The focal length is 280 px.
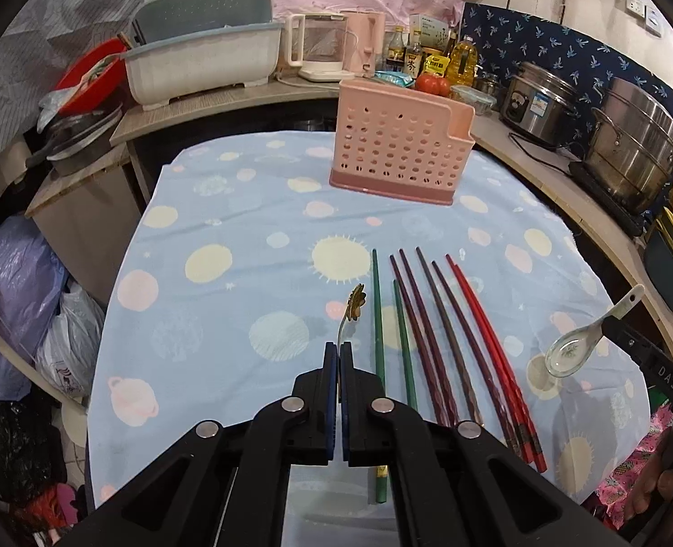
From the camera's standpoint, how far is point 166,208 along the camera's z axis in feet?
1.050

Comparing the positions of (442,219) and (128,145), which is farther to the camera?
(128,145)

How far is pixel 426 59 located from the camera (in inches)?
33.16

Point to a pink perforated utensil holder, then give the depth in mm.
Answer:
(399, 154), 332 mm

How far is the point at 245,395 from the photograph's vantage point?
18.7 centimetres

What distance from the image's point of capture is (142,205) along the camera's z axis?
58.8 centimetres

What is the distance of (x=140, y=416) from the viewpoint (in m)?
0.158

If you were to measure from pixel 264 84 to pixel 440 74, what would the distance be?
710 mm

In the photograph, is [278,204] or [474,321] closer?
[474,321]

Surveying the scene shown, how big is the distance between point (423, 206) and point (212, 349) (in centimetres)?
32.0

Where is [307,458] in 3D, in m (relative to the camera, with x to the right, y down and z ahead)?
(-0.008, 0.052, 0.066)

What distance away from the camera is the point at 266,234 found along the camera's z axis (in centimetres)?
30.3

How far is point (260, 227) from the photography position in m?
0.309

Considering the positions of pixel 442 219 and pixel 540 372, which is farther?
pixel 442 219

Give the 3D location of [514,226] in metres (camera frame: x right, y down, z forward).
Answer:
(0.280, -0.074, 0.369)

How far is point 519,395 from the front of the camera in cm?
19.4

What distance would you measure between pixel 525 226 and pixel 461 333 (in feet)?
0.863

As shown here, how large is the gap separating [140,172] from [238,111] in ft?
0.915

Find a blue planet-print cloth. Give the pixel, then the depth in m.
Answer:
(230, 346), 0.213 m
